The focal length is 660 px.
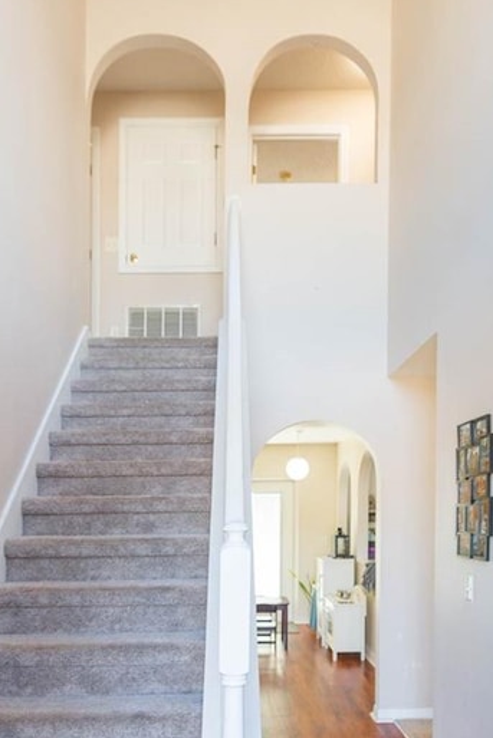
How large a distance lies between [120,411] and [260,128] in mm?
3521

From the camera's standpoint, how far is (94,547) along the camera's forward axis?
9.13ft

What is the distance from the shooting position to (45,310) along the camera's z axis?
12.0ft

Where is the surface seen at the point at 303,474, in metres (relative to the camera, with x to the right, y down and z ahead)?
(0.75, 1.41, 8.53)

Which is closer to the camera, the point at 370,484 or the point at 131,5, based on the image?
the point at 131,5

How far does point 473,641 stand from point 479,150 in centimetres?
214

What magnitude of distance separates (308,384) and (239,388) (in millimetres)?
2410

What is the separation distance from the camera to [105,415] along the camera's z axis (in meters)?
3.79

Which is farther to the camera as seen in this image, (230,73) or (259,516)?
(259,516)

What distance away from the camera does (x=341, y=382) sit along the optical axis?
15.1 feet

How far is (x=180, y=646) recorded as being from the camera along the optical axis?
7.41 feet

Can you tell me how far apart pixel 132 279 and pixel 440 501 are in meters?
3.45

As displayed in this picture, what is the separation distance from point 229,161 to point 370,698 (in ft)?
13.5

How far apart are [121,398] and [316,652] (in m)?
4.22

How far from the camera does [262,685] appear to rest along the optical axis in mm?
5260

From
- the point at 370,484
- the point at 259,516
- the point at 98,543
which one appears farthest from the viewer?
the point at 259,516

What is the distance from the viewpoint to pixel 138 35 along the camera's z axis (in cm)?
498

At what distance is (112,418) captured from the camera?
3.80 meters

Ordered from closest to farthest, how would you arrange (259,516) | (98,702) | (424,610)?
1. (98,702)
2. (424,610)
3. (259,516)

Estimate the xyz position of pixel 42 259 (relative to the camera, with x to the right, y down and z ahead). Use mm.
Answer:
(-1072, -547, 3624)

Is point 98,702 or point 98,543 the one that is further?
point 98,543

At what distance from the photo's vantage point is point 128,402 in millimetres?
3963

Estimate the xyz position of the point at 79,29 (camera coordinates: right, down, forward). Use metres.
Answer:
(-1.09, -2.14, 4.76)
